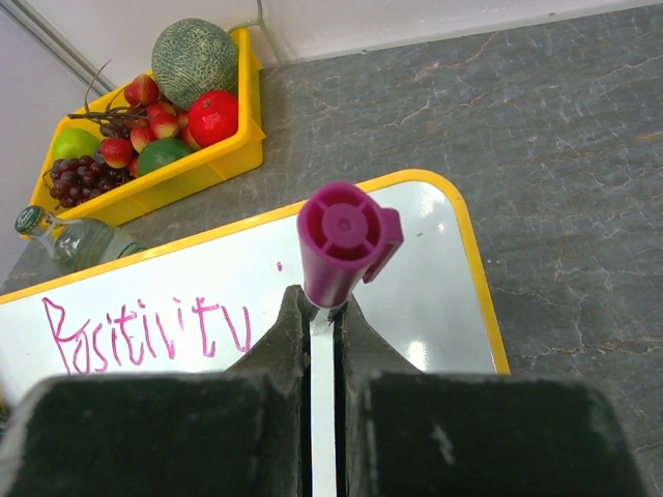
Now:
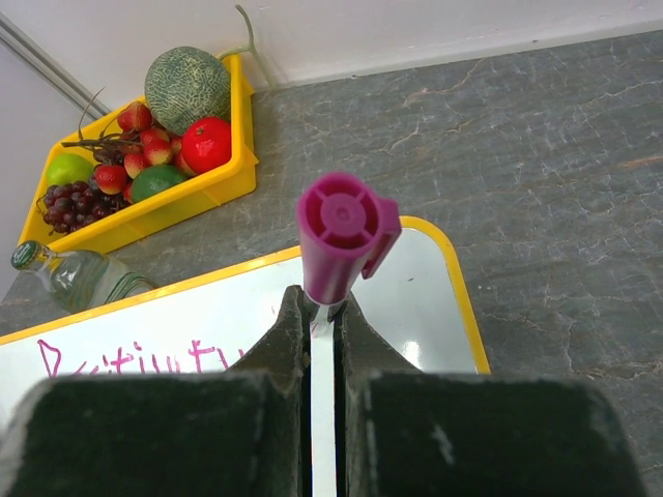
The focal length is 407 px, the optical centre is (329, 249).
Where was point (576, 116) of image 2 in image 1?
[593, 89]
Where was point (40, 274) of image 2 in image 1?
[44, 240]
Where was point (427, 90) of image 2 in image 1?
[439, 64]
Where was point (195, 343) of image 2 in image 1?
[199, 300]
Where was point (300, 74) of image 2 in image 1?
[309, 49]
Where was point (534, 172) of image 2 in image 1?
[547, 145]
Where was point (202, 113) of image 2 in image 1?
[209, 86]
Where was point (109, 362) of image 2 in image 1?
[112, 320]
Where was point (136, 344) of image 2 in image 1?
[139, 301]
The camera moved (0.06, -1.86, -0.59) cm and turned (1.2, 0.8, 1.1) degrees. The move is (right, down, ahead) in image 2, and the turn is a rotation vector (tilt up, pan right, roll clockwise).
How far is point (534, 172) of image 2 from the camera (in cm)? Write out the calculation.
Match in image 1: (547, 145)
Lens distortion: small
Corrected for the turn = (547, 145) rotated by (-1.2, -0.8, -1.1) degrees = (537, 151)
Parallax in y = 151 - 172 = -21 px
Pixels from centre = 151 - 249 = -98 px
Depth = (focal length · move down - pixels from centre · move ahead) / parallax = (407 · (-1.86) - (-98) · (-0.59)) / (-21) = (-757.02 - 57.82) / (-21) = -814.84 / (-21) = 38.8 cm
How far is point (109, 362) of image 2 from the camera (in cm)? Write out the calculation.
Match in image 1: (112, 320)
Lens distortion: small
Corrected for the turn = (112, 320) rotated by (-1.2, -0.8, -1.1) degrees = (105, 334)
Parallax in y = 334 - 362 = -28 px
Pixels from centre = 334 - 249 = 85 px
Depth = (focal length · move down - pixels from centre · move ahead) / parallax = (407 · (-1.86) - 85 · (-0.59)) / (-28) = (-757.02 - (-50.15)) / (-28) = -706.87 / (-28) = 25.2 cm
